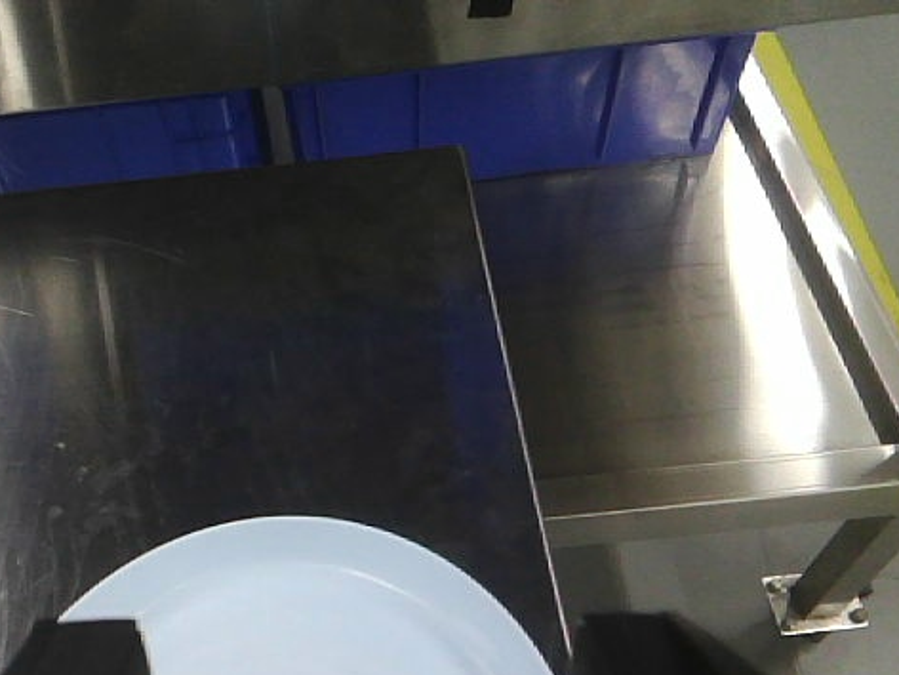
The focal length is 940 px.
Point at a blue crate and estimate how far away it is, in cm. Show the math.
Pixel: (602, 105)
Opposite edges: (293, 142), (732, 91)
Span in the image = √((732 − 293)² + (142 − 91)²) = 442 px
Real span ≈ 43.5 cm
Distance from the camera = focal length × real span ÷ span in the image = 940 × 43.5 ÷ 442 = 92.5 cm
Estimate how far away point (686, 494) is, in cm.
79.6
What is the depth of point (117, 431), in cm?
38.0
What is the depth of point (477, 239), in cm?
43.0
